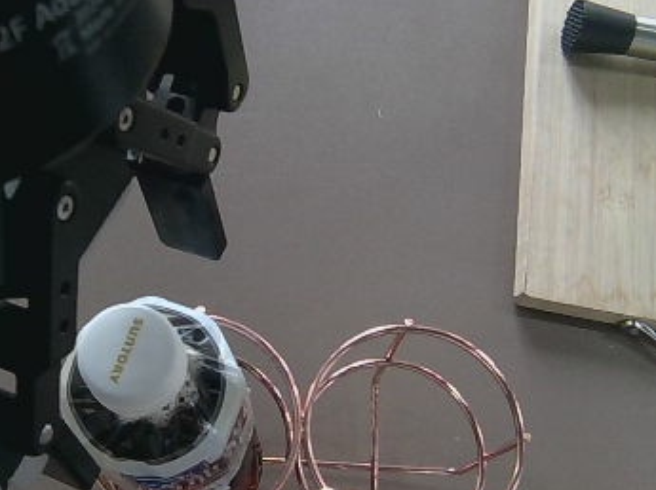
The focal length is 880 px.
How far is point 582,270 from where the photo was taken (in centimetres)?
52.0

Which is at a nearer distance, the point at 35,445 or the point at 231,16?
the point at 35,445

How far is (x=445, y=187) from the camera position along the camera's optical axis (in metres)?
0.544

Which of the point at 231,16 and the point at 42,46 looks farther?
the point at 231,16

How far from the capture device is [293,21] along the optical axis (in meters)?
0.574

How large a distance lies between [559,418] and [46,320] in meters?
0.373

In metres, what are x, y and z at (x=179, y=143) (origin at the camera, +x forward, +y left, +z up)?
(0.215, 0.036, 0.025)

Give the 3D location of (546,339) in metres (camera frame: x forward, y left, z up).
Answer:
(0.515, -0.123, -0.053)

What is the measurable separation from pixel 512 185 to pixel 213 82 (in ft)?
1.124

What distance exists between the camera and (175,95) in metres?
0.243

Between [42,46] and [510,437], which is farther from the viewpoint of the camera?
[510,437]

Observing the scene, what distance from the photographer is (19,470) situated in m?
0.199

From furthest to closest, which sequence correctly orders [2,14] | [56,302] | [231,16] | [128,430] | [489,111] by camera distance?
[489,111], [128,430], [231,16], [56,302], [2,14]

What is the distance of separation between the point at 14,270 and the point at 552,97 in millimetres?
449

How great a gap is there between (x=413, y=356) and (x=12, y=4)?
39.0 cm

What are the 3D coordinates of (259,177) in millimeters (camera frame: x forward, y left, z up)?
(525, 41, 40)

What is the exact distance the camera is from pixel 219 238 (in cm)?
26.3

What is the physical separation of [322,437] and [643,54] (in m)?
0.311

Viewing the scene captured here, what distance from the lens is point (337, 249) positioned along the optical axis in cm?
51.5

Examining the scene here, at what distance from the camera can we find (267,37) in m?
0.566

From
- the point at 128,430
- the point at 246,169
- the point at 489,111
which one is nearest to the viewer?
the point at 128,430

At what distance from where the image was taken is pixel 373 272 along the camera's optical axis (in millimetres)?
513

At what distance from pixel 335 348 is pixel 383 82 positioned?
0.179 meters
